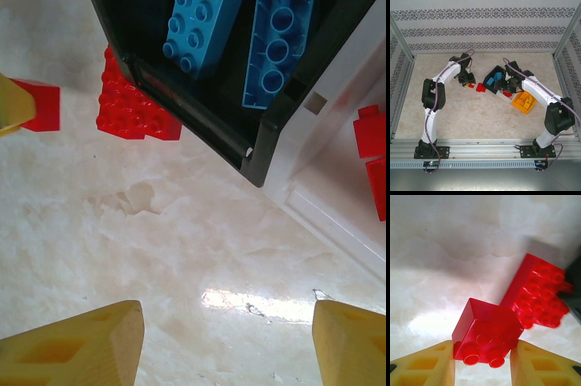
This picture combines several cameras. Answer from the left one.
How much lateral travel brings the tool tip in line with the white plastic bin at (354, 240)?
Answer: right by 6 cm
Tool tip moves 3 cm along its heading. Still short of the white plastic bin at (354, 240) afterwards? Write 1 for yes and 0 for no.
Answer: 1
